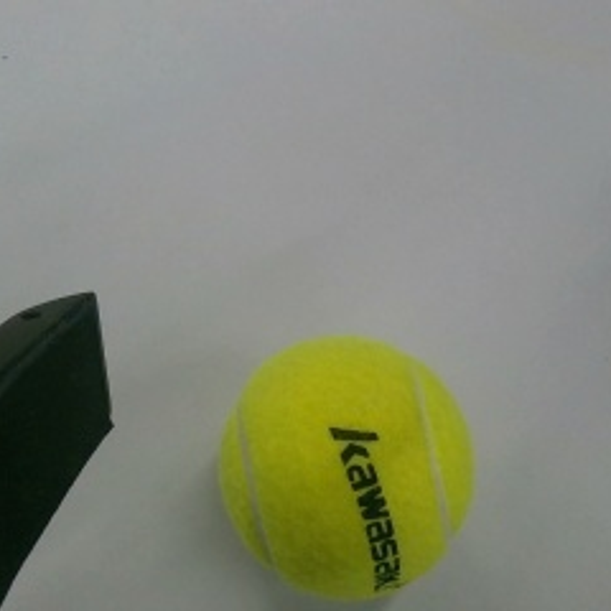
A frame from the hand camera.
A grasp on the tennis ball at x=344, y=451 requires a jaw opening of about 6 cm.
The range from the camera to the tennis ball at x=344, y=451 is 12 cm.
